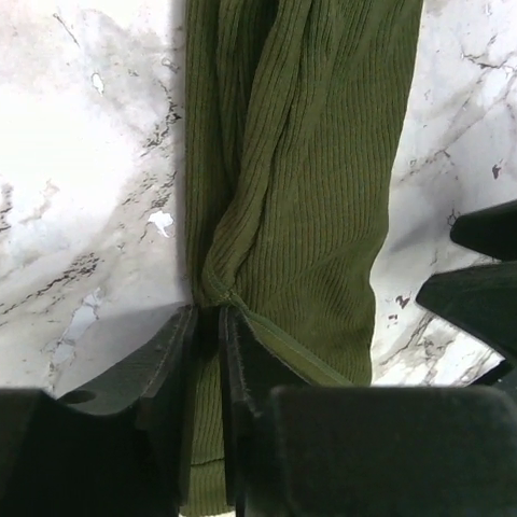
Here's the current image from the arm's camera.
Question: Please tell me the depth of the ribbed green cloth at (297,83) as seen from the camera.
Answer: Around 13.0 cm.

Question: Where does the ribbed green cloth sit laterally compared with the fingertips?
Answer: Right 2.8 cm.

